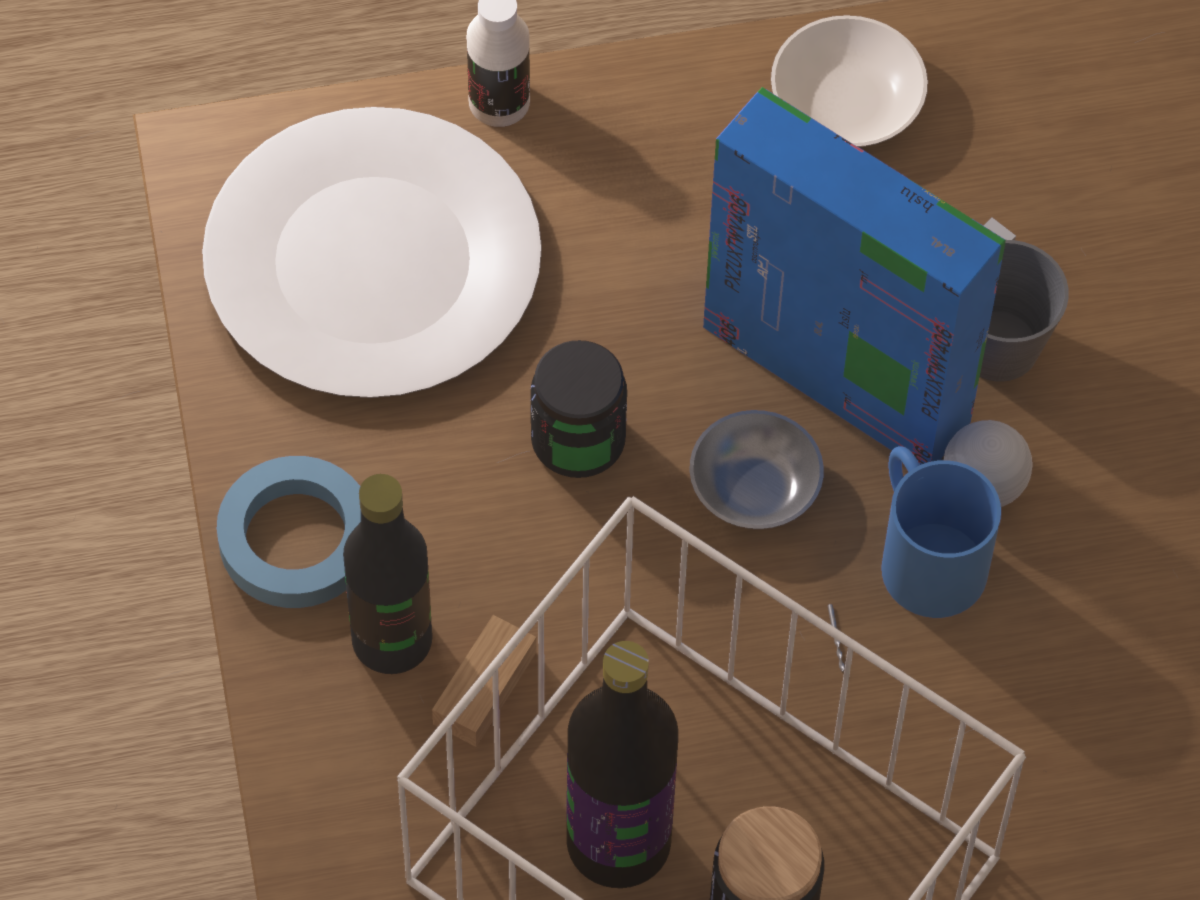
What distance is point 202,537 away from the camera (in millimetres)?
3003

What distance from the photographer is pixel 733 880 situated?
2735 mm

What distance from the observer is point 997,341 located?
117.98 inches

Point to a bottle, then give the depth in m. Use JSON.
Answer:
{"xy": [387, 582], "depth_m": 2.824}

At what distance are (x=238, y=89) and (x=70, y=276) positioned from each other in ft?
0.919

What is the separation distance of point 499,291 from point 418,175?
127 mm

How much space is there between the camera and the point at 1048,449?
3047mm

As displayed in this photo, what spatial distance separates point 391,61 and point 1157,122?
1224mm

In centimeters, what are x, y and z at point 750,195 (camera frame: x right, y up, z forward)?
(10.9, 18.4, 288.6)

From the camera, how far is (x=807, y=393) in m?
3.063

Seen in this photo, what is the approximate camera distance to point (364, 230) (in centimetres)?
312.8

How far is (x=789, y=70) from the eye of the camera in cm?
318.9

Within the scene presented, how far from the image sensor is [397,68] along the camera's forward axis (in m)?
4.202

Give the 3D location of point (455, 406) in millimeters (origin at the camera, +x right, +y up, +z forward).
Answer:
(-111, 33, 3059)

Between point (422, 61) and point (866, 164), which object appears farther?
point (422, 61)

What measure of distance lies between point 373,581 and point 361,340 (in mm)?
313

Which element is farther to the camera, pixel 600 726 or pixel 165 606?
pixel 165 606

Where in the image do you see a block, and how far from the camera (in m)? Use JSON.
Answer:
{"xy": [473, 668], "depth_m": 2.925}

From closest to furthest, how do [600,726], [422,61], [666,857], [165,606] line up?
1. [600,726]
2. [666,857]
3. [165,606]
4. [422,61]
